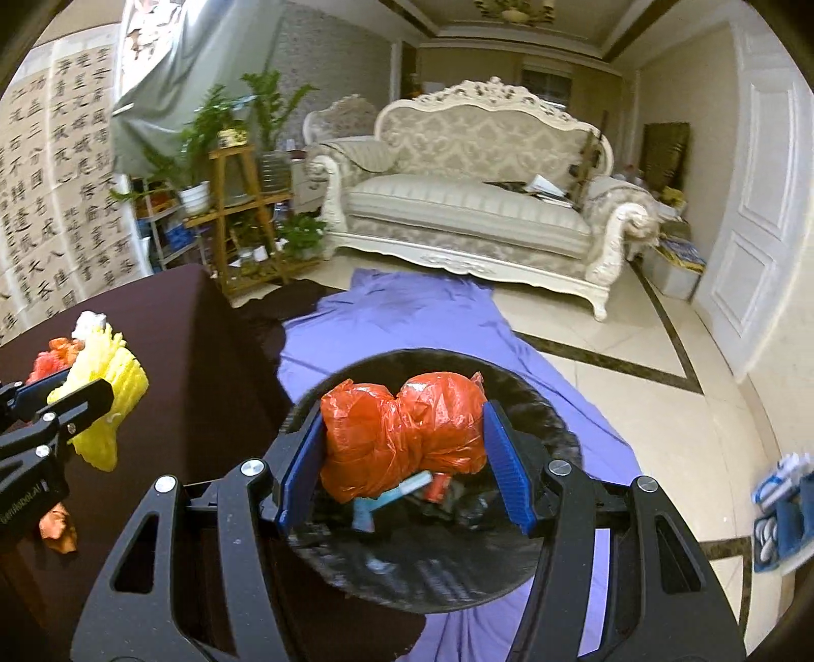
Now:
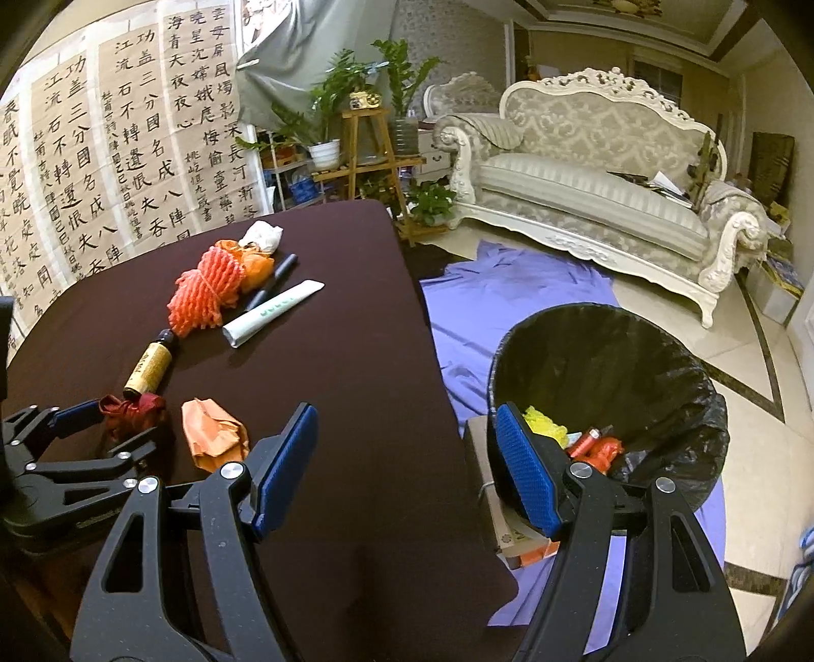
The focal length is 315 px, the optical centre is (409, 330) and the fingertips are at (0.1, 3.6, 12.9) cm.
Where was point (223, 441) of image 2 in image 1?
[58, 528]
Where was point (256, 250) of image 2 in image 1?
[79, 346]
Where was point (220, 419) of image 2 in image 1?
[54, 511]
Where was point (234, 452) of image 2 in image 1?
[65, 535]
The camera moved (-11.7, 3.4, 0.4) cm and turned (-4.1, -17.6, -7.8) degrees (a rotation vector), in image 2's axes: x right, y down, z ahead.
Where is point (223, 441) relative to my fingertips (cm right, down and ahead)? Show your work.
Same point in image 1: (58, 528)
Lens distortion: too large to triangulate
Depth ≈ 13.4 cm
Right of the camera ≈ -9.6 cm
Down from the camera ≈ 5.8 cm
From the fingertips = (right, down, depth) - fingertips = (-9.6, 5.8, 13.4) - (0.1, 3.6, 12.9) = (-9.7, 2.2, 0.5) cm
Between the fingers? no
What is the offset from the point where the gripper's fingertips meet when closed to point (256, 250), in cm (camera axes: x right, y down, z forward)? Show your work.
Same point in image 1: (79, 346)
Lens distortion: large, but it mostly cancels out here
Corrected for the turn = (79, 346) rotated by (4.1, 17.6, 7.8) degrees = (237, 293)
Parallax in y = 293 - 250 = 43 px
Pixels from centre = 293 - 330 = -37 px
Depth = (focal length * move down - pixels from centre * move ahead) / parallax = (315 * 3.4 - (-37) * 0.4) / 43 = (1071 - (-14.8)) / 43 = 1085.8 / 43 = 25.3 cm
Right of the camera ≈ -13.7 cm
Down from the camera ≈ -7.2 cm
From the fingertips = (right, down, depth) - fingertips = (-13.7, -7.2, 25.3) - (0.1, 3.6, 12.9) = (-13.8, -10.8, 12.4) cm
Between the fingers? no
